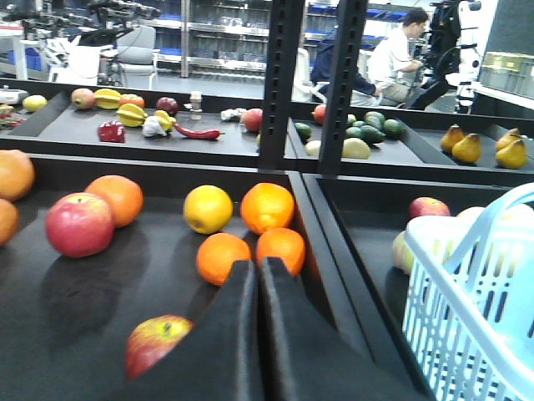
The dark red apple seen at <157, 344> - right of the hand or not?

Nope

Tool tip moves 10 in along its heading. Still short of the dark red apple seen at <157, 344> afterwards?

Nope

